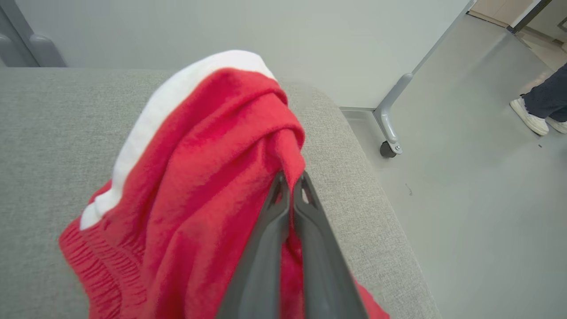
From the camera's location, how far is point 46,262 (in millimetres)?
136

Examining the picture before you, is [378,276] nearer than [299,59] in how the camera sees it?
Yes

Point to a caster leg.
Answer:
[387, 149]

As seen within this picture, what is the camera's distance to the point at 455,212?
0.816 metres

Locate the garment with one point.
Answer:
(200,177)

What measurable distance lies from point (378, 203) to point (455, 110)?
4.305ft

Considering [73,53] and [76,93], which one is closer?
[76,93]

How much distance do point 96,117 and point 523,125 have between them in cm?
208.4

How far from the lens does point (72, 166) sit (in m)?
0.172

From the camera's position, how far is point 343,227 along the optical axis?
216 millimetres

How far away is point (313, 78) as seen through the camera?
67.7 centimetres

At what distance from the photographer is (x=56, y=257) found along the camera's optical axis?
0.138 meters

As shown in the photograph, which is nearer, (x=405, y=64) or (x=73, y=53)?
(x=73, y=53)

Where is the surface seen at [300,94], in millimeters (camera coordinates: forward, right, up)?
(328, 26, 98)

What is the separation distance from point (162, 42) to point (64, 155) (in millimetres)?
413

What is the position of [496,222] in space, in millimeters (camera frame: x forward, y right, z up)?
(841, 853, -251)

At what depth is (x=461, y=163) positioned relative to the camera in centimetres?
96.2

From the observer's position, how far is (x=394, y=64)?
2.336ft

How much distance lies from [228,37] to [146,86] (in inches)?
13.36
